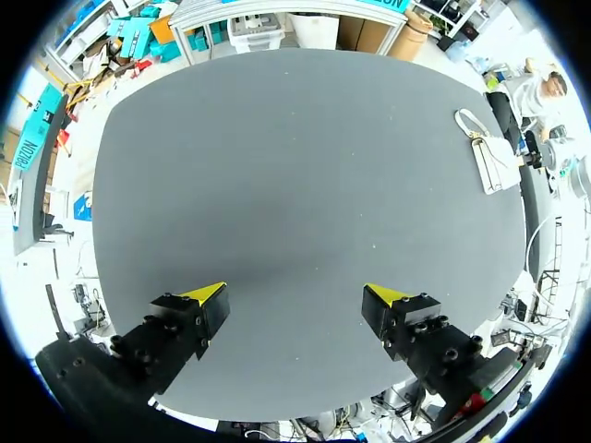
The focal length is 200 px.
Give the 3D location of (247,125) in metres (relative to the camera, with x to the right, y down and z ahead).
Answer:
(-0.070, -0.139, 0.259)

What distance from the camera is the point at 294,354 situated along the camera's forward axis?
231 mm

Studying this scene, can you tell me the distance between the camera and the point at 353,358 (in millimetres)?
236

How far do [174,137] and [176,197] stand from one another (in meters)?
0.10

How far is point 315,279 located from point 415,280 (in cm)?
16.4

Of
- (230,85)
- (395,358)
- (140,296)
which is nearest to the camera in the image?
(395,358)

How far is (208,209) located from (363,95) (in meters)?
0.32

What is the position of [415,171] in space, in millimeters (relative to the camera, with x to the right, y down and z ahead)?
(199, -80, 274)

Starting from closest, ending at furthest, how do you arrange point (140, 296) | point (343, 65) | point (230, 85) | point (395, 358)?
point (395, 358) < point (140, 296) < point (230, 85) < point (343, 65)

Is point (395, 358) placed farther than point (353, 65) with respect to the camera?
No

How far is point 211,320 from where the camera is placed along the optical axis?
3.31 inches

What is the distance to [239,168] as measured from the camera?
251mm

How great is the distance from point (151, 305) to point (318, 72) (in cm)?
39.0

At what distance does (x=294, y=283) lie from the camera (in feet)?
0.79

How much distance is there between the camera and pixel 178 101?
0.26 meters

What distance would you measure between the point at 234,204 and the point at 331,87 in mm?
255

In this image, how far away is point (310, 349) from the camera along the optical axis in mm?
234

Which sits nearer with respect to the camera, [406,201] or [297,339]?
[297,339]

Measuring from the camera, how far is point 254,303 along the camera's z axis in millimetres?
235

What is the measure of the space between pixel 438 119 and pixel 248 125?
15.22 inches

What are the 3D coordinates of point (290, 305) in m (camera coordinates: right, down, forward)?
(-0.006, 0.113, 0.239)

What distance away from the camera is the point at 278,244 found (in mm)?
246
